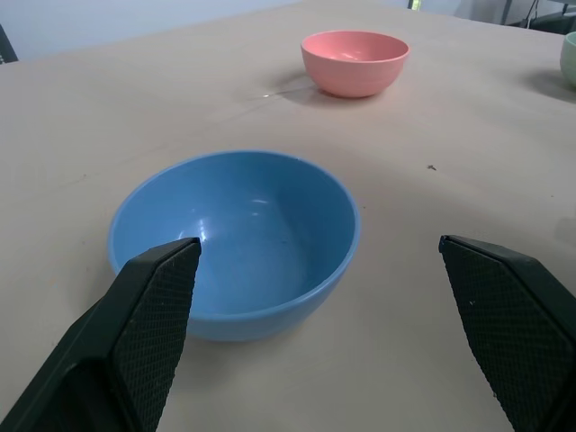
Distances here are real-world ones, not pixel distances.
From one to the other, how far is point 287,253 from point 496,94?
382 mm

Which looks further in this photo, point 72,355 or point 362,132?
point 362,132

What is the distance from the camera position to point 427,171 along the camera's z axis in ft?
1.038

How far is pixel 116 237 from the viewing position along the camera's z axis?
0.183 m

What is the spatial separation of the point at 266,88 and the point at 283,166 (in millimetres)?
267

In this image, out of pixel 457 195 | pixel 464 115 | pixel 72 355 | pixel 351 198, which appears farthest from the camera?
pixel 464 115

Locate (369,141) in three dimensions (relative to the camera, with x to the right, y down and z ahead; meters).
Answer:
(0.082, -0.077, 0.358)

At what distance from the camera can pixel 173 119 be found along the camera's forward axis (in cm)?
40.7

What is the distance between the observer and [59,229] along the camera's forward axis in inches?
10.43

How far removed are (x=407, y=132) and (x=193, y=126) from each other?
0.754ft

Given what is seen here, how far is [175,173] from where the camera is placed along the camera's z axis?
22.9 centimetres

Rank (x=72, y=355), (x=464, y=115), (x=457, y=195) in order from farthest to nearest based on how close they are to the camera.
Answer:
1. (x=464, y=115)
2. (x=457, y=195)
3. (x=72, y=355)

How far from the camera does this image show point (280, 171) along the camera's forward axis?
0.792ft

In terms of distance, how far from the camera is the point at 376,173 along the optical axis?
314mm

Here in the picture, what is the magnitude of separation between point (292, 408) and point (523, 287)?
129mm

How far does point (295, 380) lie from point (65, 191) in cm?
25.6

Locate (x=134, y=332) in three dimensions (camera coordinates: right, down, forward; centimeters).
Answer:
(-2.7, 2.0, 6.3)

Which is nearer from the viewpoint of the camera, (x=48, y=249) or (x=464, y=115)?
(x=48, y=249)

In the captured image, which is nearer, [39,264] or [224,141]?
[39,264]

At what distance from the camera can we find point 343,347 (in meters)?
0.187

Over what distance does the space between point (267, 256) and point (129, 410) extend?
0.560 ft

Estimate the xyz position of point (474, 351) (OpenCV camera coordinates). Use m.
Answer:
(0.045, 0.032, 0.084)

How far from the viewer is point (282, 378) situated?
17.6 centimetres
